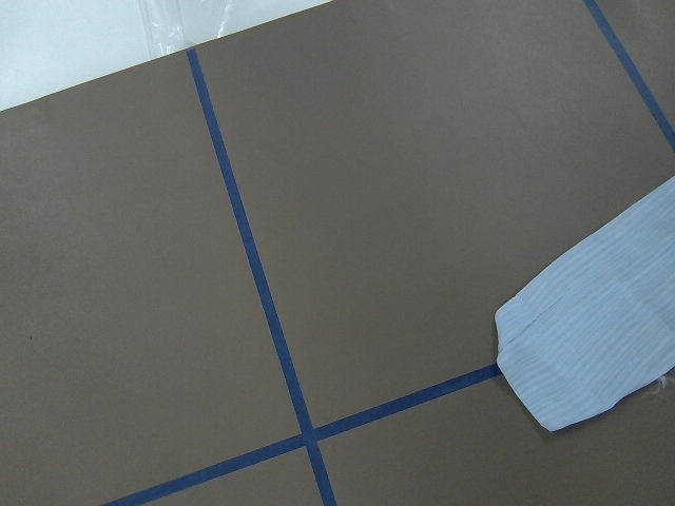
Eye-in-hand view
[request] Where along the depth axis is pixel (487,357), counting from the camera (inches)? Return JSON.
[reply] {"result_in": 16.2}
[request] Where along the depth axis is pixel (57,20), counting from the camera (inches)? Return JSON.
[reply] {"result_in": 25.4}
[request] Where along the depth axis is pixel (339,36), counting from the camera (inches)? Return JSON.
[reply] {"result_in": 19.7}
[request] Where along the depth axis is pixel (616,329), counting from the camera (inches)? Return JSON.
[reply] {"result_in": 16.2}
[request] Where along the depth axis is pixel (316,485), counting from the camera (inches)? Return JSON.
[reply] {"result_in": 15.5}
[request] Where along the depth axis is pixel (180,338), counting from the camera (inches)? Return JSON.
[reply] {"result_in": 16.9}
